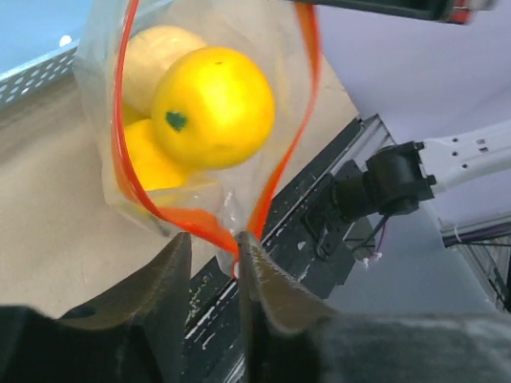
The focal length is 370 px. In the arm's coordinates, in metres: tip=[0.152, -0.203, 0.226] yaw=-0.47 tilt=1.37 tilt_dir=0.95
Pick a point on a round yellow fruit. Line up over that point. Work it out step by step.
Round yellow fruit: at (214, 101)
Spot straight below the gripper: (61, 305)
Gap right in the image ≈ 0.007 m
Gap up in the image ≈ 0.080 m
Image right, in the arm's axes = (cos(yaw), sin(yaw)) = (cos(-0.47), sin(-0.47)) = (0.892, -0.453)
Image up, in the arm's axes = (-sin(yaw), cos(yaw)) = (0.453, 0.892)
Move = gap right × image right + gap up × image up = 0.007 × (0.892, -0.453) + 0.080 × (0.453, 0.892) = (0.042, 0.068) m
Goal = tip + move = (0.152, -0.203) + (0.042, 0.068) = (0.194, -0.135) m
Length of the move = √(0.042² + 0.068²) = 0.080 m
Lined up already (within 0.02 m)? 0.080 ≥ 0.02, so no
